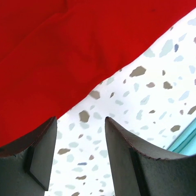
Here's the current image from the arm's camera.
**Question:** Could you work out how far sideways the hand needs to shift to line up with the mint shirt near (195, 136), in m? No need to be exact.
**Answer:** Right: 0.20 metres.

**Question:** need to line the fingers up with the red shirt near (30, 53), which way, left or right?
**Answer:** Left.

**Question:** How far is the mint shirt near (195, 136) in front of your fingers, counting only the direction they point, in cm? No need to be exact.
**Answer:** ~5 centimetres.

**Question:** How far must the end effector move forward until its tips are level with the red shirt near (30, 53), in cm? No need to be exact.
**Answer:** ~8 centimetres.

